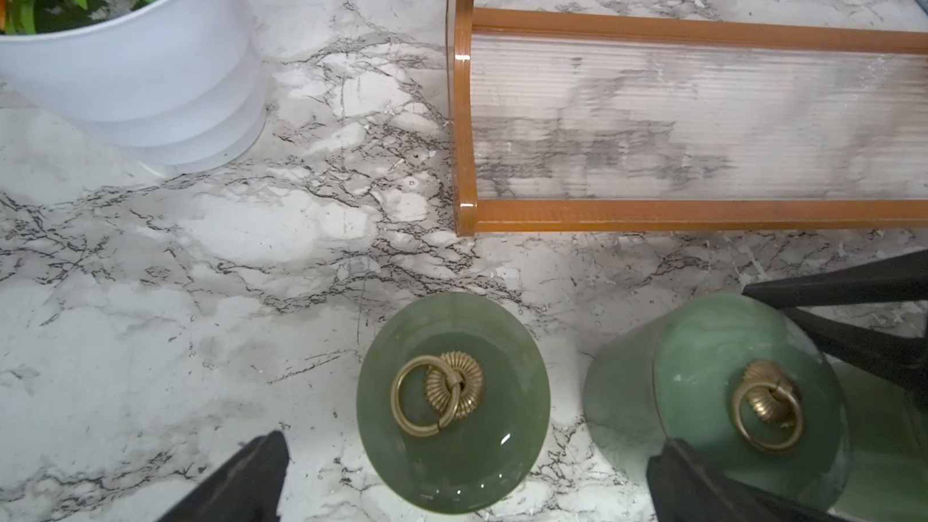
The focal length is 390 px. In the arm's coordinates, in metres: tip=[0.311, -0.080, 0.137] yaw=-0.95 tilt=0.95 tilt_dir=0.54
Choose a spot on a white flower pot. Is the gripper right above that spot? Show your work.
White flower pot: at (154, 78)
Where the gripper would land: (452, 450)
Offset right in the image ~ -0.143 m
Offset up in the image ~ 0.146 m
Image right, in the arm's axes = (cos(yaw), sin(yaw)) = (cos(-0.95), sin(-0.95)) = (0.582, -0.813)
Image up, in the arm's axes = (-sin(yaw), cos(yaw)) = (0.813, 0.582)
Move = offset right * image right + offset up * image up = -0.143 * (0.582, -0.813) + 0.146 * (0.813, 0.582) = (0.035, 0.201) m
Target = tip + move = (0.311, -0.080) + (0.035, 0.201) = (0.346, 0.121) m
Length of the move = sqrt(0.035**2 + 0.201**2) = 0.204 m
Lined up (within 0.02 m)? 0.204 >= 0.02, so no
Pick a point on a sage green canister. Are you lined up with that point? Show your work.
Sage green canister: at (719, 376)
Where the gripper would land: (452, 450)
Offset right in the image ~ 0.089 m
Offset up in the image ~ 0.021 m
Image right, in the arm's axes = (cos(yaw), sin(yaw)) = (cos(-0.95), sin(-0.95)) = (0.582, -0.813)
Image up, in the arm's axes = (-sin(yaw), cos(yaw)) = (0.813, 0.582)
Move = offset right * image right + offset up * image up = 0.089 * (0.582, -0.813) + 0.021 * (0.813, 0.582) = (0.069, -0.060) m
Target = tip + move = (0.311, -0.080) + (0.069, -0.060) = (0.380, -0.140) m
Length of the move = sqrt(0.069**2 + (-0.060)**2) = 0.091 m
Lined up (within 0.02 m)? 0.091 >= 0.02, so no
